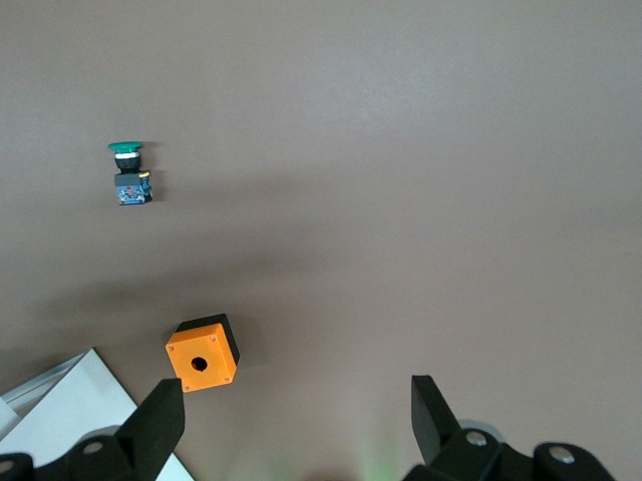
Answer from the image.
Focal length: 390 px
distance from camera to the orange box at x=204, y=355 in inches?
20.4

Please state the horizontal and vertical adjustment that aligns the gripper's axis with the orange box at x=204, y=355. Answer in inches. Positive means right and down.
-5.7, 5.2

